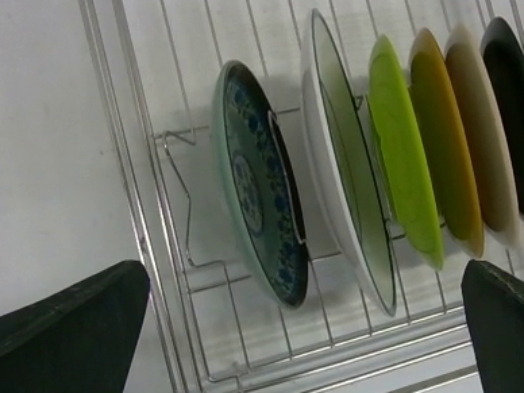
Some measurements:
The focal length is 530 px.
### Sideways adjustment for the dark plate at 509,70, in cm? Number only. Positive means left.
-11.5

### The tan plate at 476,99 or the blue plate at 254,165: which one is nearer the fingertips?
tan plate

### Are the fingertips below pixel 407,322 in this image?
no

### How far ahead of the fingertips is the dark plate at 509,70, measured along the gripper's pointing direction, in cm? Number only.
17.6

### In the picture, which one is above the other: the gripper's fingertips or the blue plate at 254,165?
the blue plate at 254,165

